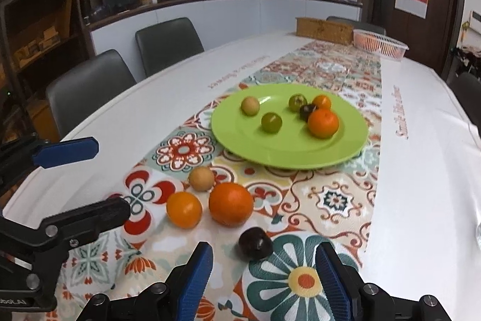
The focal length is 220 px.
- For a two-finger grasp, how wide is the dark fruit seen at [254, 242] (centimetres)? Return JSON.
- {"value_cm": 2.3}
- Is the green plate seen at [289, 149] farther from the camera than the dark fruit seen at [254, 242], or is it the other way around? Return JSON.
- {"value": "green plate"}
